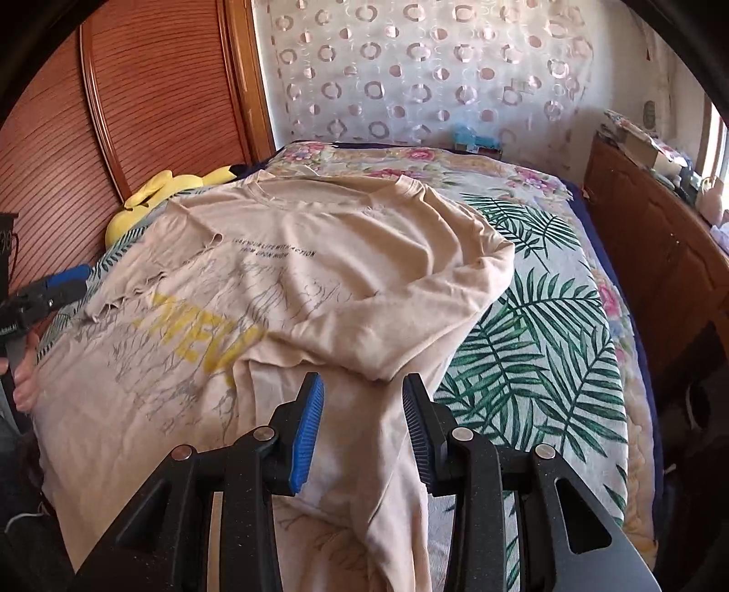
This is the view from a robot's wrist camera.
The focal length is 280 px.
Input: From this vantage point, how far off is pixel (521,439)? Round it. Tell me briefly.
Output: Pixel (521,439) appears at a camera distance of 5 in.
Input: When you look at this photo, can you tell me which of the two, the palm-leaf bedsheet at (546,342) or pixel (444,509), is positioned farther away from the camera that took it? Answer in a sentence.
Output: Comparing how far the palm-leaf bedsheet at (546,342) and pixel (444,509) are from the camera, the farther is the palm-leaf bedsheet at (546,342).
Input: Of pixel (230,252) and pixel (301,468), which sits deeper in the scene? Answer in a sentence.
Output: As for pixel (230,252) and pixel (301,468), the farther away is pixel (230,252).
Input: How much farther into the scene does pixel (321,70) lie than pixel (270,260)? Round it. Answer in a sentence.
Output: The depth gap between pixel (270,260) and the farther pixel (321,70) is 45 in.
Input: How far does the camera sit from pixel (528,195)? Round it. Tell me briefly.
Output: Pixel (528,195) is at a depth of 35 in.
